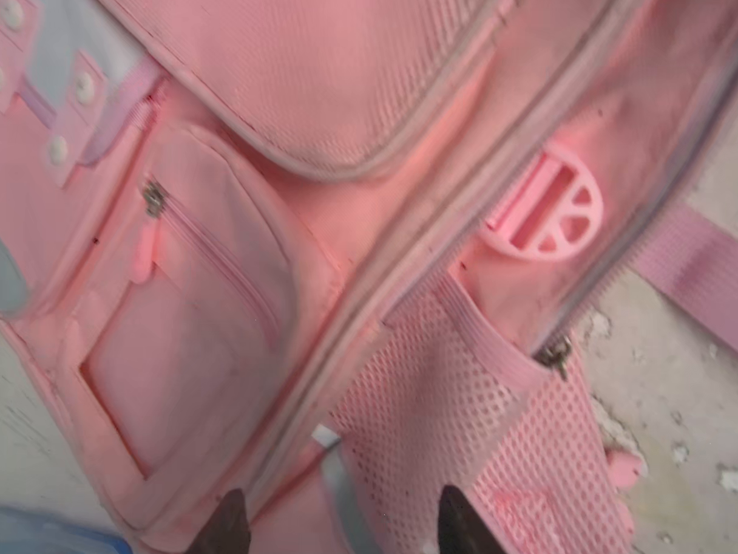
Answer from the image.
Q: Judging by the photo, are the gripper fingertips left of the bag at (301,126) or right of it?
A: Right.
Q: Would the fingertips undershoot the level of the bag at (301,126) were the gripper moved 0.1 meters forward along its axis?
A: No.
